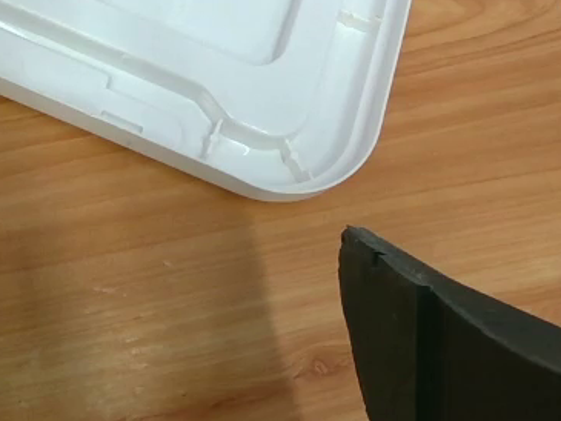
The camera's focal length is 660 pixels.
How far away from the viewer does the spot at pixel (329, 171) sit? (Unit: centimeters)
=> 20.2 cm
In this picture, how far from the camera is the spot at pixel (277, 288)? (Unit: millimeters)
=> 199 mm
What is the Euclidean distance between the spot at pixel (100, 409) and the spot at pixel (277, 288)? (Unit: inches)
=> 2.4 in
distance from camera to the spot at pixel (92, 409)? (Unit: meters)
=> 0.171 m
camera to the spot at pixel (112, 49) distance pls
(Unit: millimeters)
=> 194 mm
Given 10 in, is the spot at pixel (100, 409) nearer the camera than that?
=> yes
